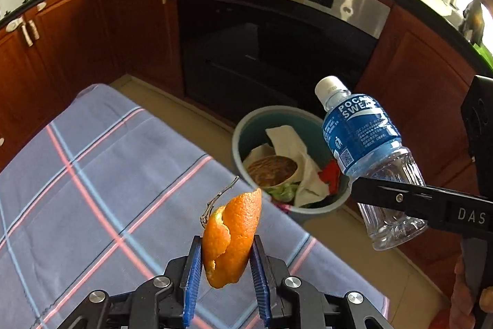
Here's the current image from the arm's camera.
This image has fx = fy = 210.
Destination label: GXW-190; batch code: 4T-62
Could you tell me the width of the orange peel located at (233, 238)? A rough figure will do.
Roughly 3 cm.
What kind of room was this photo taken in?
It was taken in a kitchen with dark wooden cabinets.
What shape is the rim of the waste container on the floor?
Round
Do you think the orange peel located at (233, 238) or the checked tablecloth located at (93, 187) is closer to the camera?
The orange peel.
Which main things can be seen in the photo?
Orange peel, plastic bottle, bin, tablecloth, oven, cabinets, grippers
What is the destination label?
GXW-190
